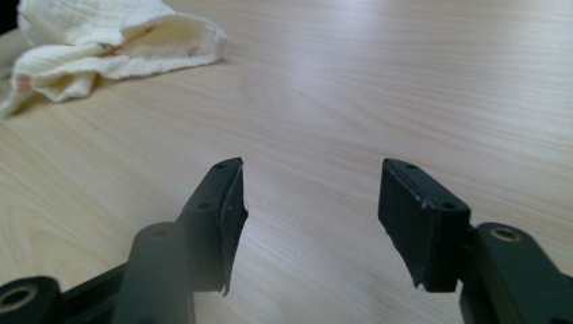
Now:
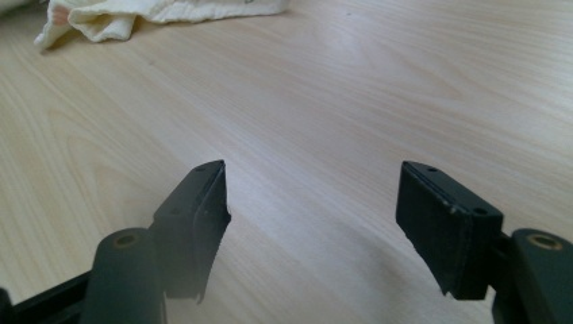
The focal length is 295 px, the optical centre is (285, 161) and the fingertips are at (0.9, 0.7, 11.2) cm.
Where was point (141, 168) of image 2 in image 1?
[80, 227]
